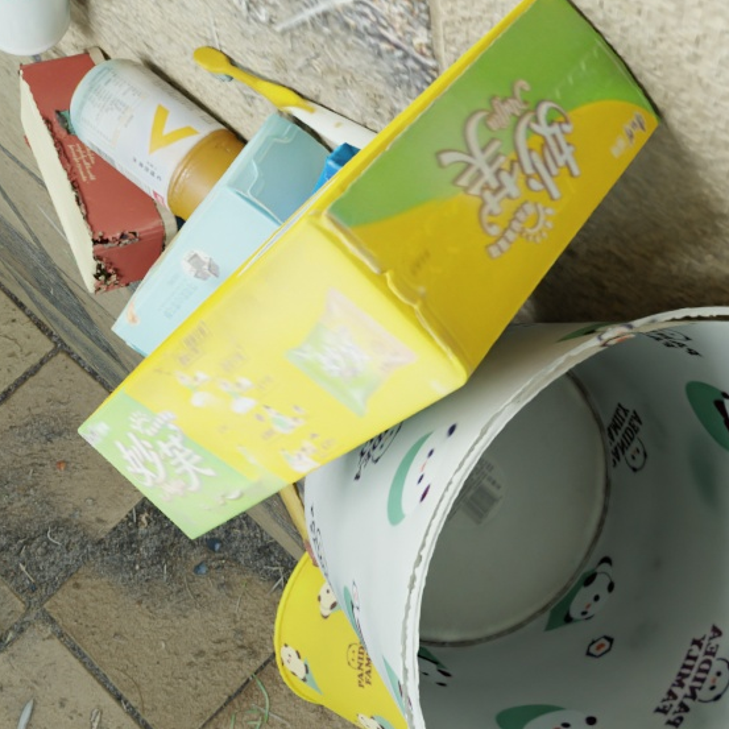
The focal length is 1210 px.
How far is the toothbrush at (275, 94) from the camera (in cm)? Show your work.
Edges: (193, 56), (366, 145)
Real size across the line of sight ≈ 10.9 cm
Size in pixels = √((366 - 193)² + (145 - 56)²) = 195 px
Distance = focal length · real size / size in pixels = 1210 · 10.9 / 195 = 67.6 cm
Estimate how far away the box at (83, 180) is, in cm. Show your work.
Edges: (53, 59), (140, 280)
Real size across the line of sight ≈ 17.8 cm
Size in pixels = √((140 - 53)² + (280 - 59)²) = 238 px
Distance = focal length · real size / size in pixels = 1210 · 17.8 / 238 = 90.5 cm
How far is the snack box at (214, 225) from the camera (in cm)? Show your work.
Edges: (308, 131), (136, 350)
Real size across the line of sight ≈ 16.9 cm
Size in pixels = √((308 - 136)² + (350 - 131)²) = 278 px
Distance = focal length · real size / size in pixels = 1210 · 16.9 / 278 = 73.6 cm
